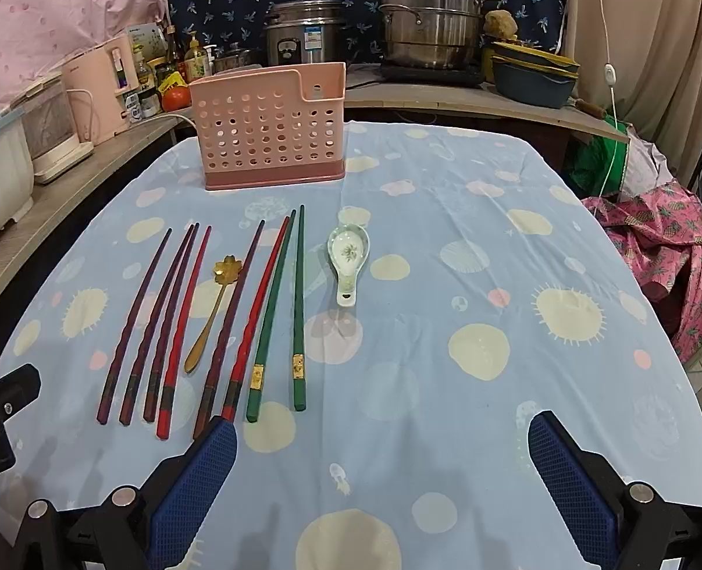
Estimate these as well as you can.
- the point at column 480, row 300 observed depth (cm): 27.0
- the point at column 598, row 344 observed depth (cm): 23.0
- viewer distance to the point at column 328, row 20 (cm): 82.8
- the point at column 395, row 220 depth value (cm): 35.6
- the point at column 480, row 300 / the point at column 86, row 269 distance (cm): 41.6
